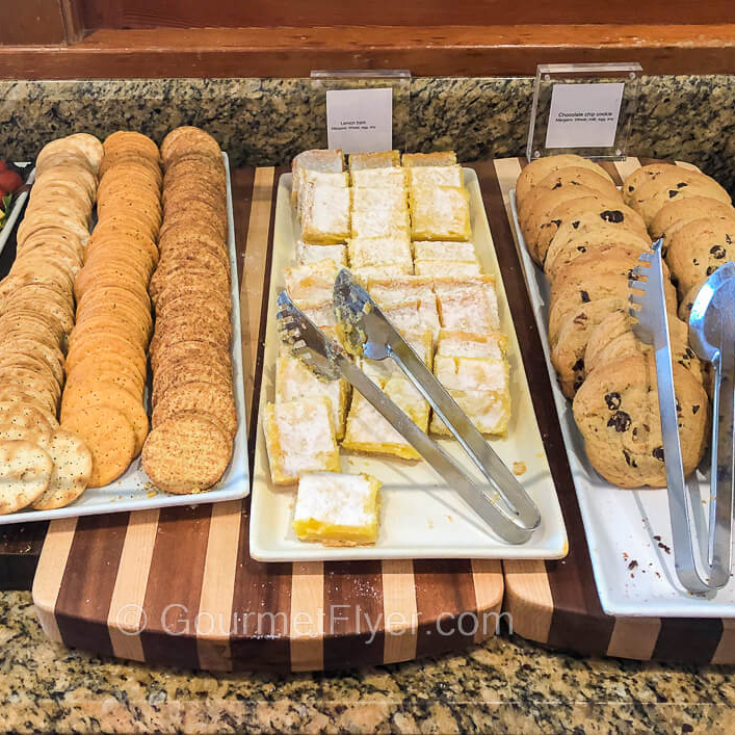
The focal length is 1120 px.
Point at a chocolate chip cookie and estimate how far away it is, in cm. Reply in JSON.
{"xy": [636, 421], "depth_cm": 68.4}
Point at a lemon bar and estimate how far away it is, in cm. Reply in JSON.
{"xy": [475, 378], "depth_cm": 75.3}
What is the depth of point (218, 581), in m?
0.693
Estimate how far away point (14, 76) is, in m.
0.981
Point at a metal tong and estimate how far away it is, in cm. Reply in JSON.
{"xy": [724, 361], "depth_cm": 67.0}
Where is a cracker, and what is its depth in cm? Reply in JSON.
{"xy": [8, 477], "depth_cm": 69.9}
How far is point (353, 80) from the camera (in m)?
0.952
